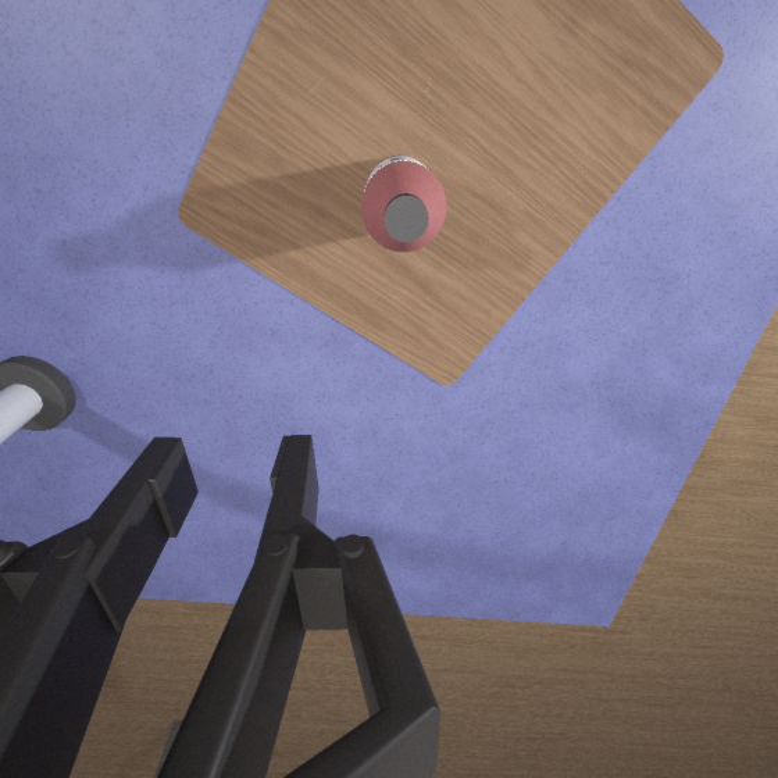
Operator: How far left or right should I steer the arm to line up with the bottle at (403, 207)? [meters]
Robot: 0.052m right
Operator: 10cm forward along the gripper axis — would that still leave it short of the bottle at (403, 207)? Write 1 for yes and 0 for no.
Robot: 1
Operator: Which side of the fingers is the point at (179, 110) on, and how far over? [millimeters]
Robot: 145mm left
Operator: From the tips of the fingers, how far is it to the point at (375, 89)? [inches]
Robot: approx. 15.7in
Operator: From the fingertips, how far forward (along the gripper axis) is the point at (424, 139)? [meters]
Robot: approx. 0.385m
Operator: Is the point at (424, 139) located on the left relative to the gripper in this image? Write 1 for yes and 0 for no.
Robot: 0
